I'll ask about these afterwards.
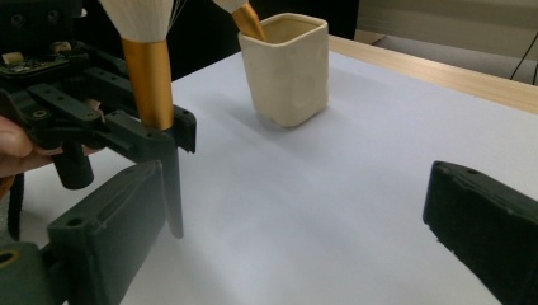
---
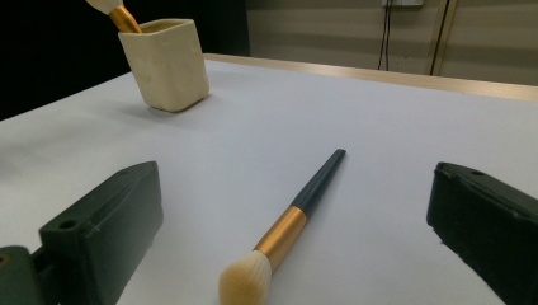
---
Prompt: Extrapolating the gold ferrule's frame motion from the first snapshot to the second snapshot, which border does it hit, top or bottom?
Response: Bottom

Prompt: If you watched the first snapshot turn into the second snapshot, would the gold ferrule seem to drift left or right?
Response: Right

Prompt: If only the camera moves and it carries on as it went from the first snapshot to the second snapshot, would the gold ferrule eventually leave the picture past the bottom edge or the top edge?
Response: The bottom edge

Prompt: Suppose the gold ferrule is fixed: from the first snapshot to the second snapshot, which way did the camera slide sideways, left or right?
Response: Left

